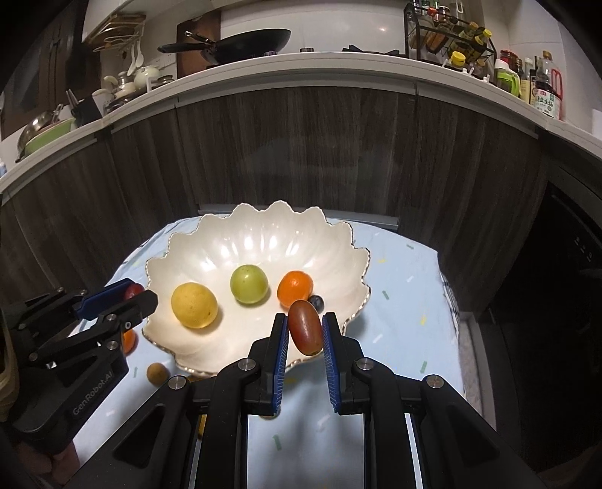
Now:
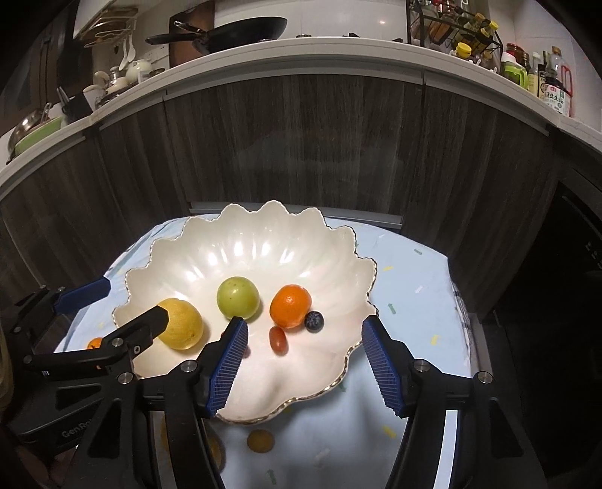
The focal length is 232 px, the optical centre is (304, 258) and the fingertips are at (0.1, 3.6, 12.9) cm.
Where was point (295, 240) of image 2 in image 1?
[299, 235]
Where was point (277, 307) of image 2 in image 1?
[284, 288]
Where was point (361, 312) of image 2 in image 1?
[355, 292]
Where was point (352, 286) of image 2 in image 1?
[349, 273]
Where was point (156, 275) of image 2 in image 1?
[175, 263]
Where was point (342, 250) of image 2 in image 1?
[341, 243]
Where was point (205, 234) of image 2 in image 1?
[218, 230]
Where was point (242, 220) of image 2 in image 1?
[251, 218]
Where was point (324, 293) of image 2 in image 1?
[324, 280]
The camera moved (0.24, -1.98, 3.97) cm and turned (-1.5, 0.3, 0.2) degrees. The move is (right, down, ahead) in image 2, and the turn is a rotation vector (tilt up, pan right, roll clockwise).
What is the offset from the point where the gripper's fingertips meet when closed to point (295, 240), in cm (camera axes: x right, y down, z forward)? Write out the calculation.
Same point in image 1: (299, 235)
Lens distortion: small
Without the rotation = (299, 235) rotated by (1.5, -0.3, -0.2) degrees = (298, 229)
Parallax in y = 229 - 240 = -11 px
Pixels from centre = 229 - 258 = -29 px
Depth = (focal length * move down - pixels from centre * move ahead) / parallax = (232 * (-1.98) - (-29) * 3.97) / (-11) = (-459.36 - (-115.13)) / (-11) = -344.23 / (-11) = 31.3 cm
Right of the camera = (x - centre x) * depth / focal length = (295 - 304) * 31.3 / 232 = -1.2 cm
Down from the camera = (y - centre y) * depth / focal length = (240 - 258) * 31.3 / 232 = -2.4 cm
From the fingertips = (right, down, depth) - fingertips = (-1.2, -2.4, 31.3) - (0.1, 3.6, 12.9) = (-1.3, -6.0, 18.4) cm
If I closed now, would that point be between the fingertips? no
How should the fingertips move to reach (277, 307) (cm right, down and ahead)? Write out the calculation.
Same point in image 1: (284, 288)
Lens distortion: small
Without the rotation = (284, 288) rotated by (1.5, -0.3, -0.2) degrees = (283, 282)
Parallax in y = 282 - 307 = -25 px
Pixels from centre = 282 - 258 = 24 px
Depth = (focal length * move down - pixels from centre * move ahead) / parallax = (232 * (-1.98) - 24 * 3.97) / (-25) = (-459.36 - 95.28) / (-25) = -554.64 / (-25) = 22.2 cm
Right of the camera = (x - centre x) * depth / focal length = (277 - 304) * 22.2 / 232 = -2.6 cm
Down from the camera = (y - centre y) * depth / focal length = (307 - 258) * 22.2 / 232 = 4.7 cm
From the fingertips = (right, down, depth) - fingertips = (-2.6, 4.7, 22.2) - (0.1, 3.6, 12.9) = (-2.7, 1.1, 9.3) cm
If I closed now, would that point be between the fingertips? no
